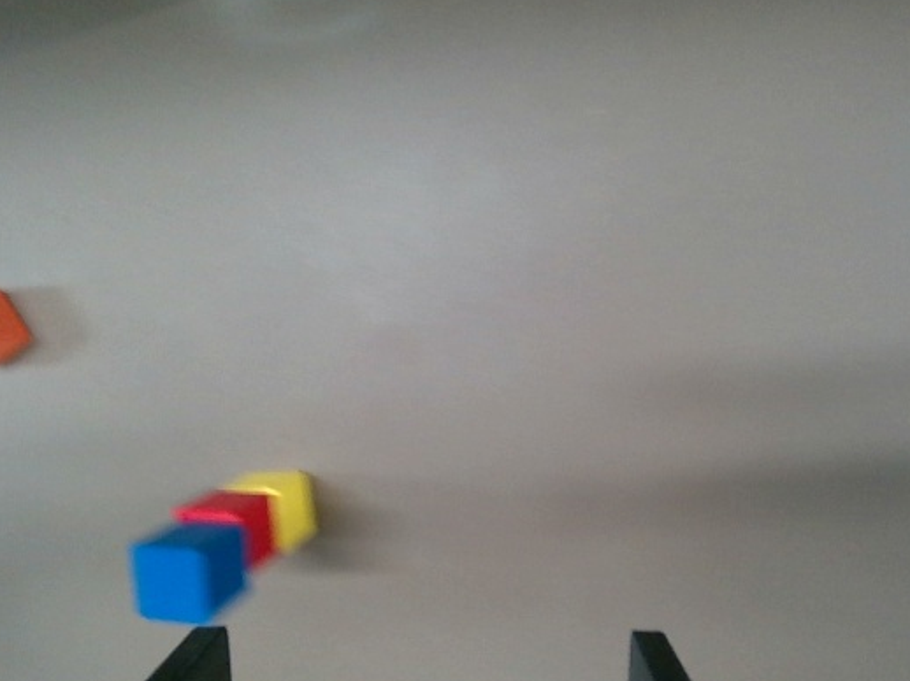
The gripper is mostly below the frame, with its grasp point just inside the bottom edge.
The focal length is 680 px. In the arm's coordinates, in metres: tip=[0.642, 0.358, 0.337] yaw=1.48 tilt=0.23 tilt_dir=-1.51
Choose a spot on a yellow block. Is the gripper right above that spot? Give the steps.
Yellow block: at (288, 490)
Spot straight below the gripper: (569, 414)
Error right in the image ≈ -0.208 m
Error up in the image ≈ -0.059 m
Image right, in the arm's axes = (cos(yaw), sin(yaw)) = (cos(1.48), sin(1.48)) = (0.091, 0.996)
Image up, in the arm's axes = (-sin(yaw), cos(yaw)) = (-0.996, 0.091)
Move = error right × image right + error up × image up = -0.208 × (0.091, 0.996) + (-0.059) × (-0.996, 0.091) = (0.040, -0.213) m
Target = tip + move = (0.642, 0.358) + (0.040, -0.213) = (0.682, 0.145) m
Distance to move = √(0.040² + (-0.213)²) = 0.217 m
Lined up (within 0.02 m)? 0.217 ≥ 0.02, so no
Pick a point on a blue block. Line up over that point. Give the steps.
Blue block: at (190, 566)
Spot straight below the gripper: (569, 414)
Error right in the image ≈ -0.210 m
Error up in the image ≈ -0.073 m
Image right, in the arm's axes = (cos(yaw), sin(yaw)) = (cos(1.48), sin(1.48)) = (0.091, 0.996)
Image up, in the arm's axes = (-sin(yaw), cos(yaw)) = (-0.996, 0.091)
Move = error right × image right + error up × image up = -0.210 × (0.091, 0.996) + (-0.073) × (-0.996, 0.091) = (0.054, -0.216) m
Target = tip + move = (0.642, 0.358) + (0.054, -0.216) = (0.696, 0.142) m
Distance to move = √(0.054² + (-0.216)²) = 0.223 m
Lined up to begin with (within 0.02 m)? 0.223 ≥ 0.02, so no
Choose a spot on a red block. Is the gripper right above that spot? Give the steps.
Red block: at (222, 508)
Spot straight below the gripper: (569, 414)
Error right in the image ≈ -0.228 m
Error up in the image ≈ -0.057 m
Image right, in the arm's axes = (cos(yaw), sin(yaw)) = (cos(1.48), sin(1.48)) = (0.091, 0.996)
Image up, in the arm's axes = (-sin(yaw), cos(yaw)) = (-0.996, 0.091)
Move = error right × image right + error up × image up = -0.228 × (0.091, 0.996) + (-0.057) × (-0.996, 0.091) = (0.036, -0.232) m
Target = tip + move = (0.642, 0.358) + (0.036, -0.232) = (0.678, 0.126) m
Distance to move = √(0.036² + (-0.232)²) = 0.235 m
Lined up (within 0.02 m)? 0.235 ≥ 0.02, so no
